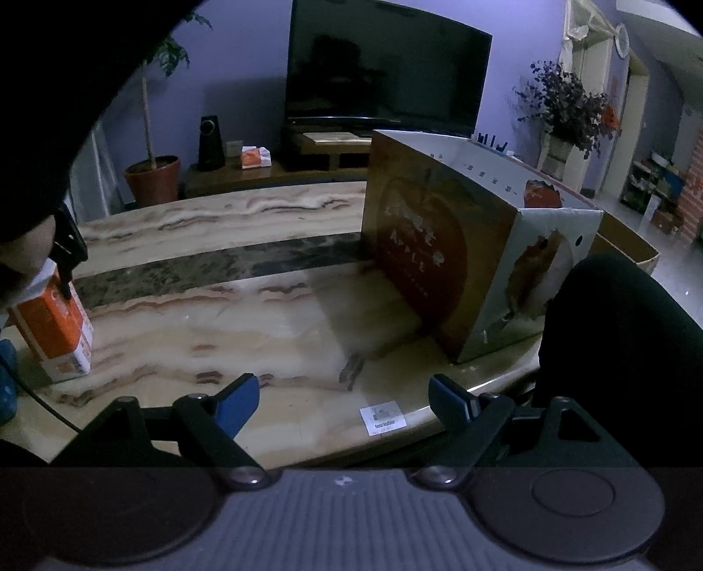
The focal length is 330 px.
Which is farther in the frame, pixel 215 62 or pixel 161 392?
pixel 215 62

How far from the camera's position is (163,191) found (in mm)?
1140

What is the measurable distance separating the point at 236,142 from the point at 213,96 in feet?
0.915

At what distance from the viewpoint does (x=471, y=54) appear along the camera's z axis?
4.101ft

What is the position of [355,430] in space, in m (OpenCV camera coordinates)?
(0.011, 0.132, 0.322)

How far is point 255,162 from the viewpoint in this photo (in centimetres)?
134.6

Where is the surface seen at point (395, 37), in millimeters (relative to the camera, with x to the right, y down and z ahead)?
(237, -1230, 1119)

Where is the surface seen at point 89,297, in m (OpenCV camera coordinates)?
(-0.438, -0.011, 0.436)

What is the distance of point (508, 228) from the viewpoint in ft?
0.892

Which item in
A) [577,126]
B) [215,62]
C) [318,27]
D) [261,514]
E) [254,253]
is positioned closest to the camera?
[261,514]

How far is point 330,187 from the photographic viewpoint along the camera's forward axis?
0.846m

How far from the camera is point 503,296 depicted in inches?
13.01

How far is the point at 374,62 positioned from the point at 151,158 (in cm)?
107.4

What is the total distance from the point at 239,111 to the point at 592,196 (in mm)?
3538

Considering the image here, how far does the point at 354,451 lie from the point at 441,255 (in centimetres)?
24.6

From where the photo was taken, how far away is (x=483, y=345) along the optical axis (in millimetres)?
385

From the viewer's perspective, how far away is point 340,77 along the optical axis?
1.213m

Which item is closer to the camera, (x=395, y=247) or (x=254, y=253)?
(x=395, y=247)

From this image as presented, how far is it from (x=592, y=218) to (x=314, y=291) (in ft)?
1.353

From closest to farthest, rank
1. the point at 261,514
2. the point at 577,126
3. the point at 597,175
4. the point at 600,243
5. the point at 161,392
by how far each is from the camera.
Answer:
the point at 261,514, the point at 161,392, the point at 600,243, the point at 577,126, the point at 597,175

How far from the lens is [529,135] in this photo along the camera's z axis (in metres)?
1.953

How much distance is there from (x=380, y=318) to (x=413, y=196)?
0.575 ft

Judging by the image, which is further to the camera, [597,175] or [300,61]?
[597,175]
